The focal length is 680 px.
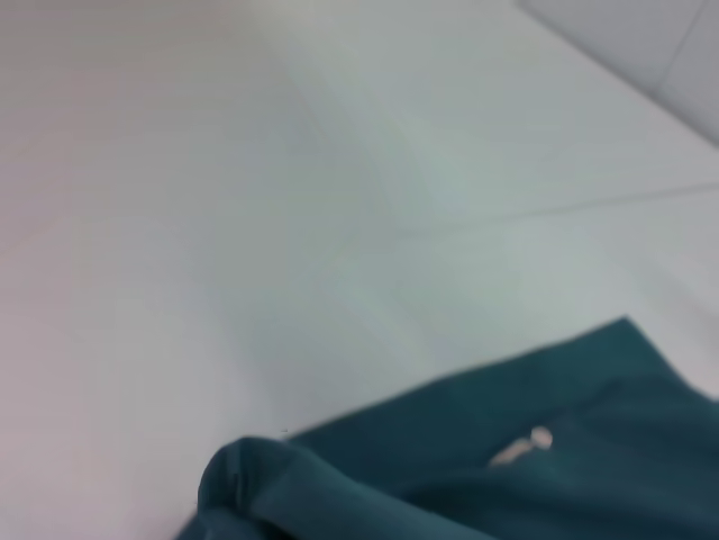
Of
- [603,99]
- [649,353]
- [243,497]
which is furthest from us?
[603,99]

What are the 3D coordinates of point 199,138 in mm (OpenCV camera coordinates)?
(-139, -124, 628)

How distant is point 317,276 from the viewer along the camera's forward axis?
52.7 centimetres

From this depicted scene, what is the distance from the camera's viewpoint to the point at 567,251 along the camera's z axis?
2.143 ft

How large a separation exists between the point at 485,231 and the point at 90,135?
361 mm

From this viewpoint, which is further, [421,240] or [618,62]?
[618,62]

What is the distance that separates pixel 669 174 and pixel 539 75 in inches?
9.61

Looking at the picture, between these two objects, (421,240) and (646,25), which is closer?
(421,240)

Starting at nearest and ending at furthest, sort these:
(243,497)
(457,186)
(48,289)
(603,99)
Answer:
(243,497), (48,289), (457,186), (603,99)

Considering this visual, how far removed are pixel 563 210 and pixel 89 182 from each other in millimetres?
456

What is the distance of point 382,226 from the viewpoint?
0.599 metres

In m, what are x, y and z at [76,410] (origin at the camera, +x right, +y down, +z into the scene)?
(-0.154, 0.076, 0.388)

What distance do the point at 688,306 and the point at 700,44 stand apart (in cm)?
50.8

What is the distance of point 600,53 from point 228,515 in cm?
99.1

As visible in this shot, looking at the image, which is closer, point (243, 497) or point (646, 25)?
point (243, 497)

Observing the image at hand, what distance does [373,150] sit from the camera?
69.6 centimetres

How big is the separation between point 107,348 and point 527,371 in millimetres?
290

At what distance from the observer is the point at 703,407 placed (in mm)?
510

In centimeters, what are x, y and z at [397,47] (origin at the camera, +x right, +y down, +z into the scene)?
(6.1, -30.3, 91.9)

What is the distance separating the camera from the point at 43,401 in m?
0.387

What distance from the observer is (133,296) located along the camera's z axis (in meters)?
0.463

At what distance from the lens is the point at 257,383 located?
17.10 inches

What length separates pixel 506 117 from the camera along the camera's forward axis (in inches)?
33.30
